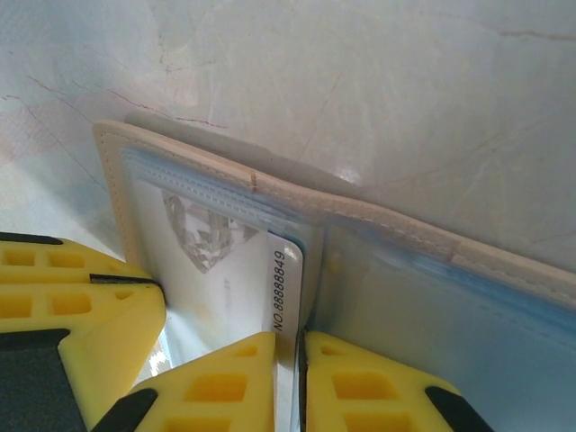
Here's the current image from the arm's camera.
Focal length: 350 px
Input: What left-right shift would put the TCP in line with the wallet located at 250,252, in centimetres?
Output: left: 1.0 centimetres
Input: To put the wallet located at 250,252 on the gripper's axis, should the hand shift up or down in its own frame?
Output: up
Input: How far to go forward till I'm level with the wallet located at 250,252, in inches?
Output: 0.4 inches
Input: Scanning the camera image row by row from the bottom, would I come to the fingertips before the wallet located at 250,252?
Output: yes
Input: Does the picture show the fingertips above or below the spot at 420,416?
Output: above
